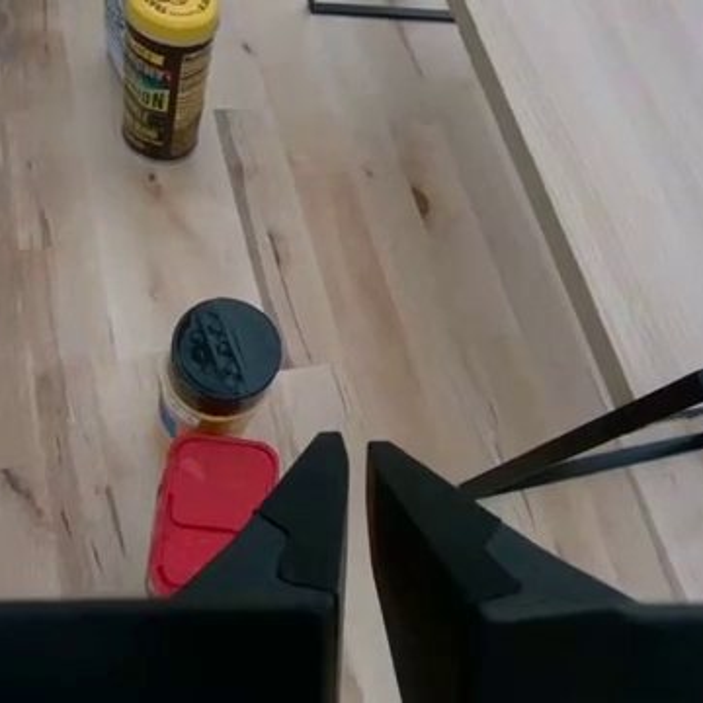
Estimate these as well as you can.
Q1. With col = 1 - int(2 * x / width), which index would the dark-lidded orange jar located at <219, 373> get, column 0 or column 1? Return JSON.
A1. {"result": "column 1"}

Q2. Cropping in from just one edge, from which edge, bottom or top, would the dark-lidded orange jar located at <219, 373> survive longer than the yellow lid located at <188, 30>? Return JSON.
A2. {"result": "top"}

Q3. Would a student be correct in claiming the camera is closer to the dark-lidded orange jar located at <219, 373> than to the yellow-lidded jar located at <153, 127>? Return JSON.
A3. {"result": "yes"}

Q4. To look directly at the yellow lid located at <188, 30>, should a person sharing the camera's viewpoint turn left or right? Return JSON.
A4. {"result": "left"}

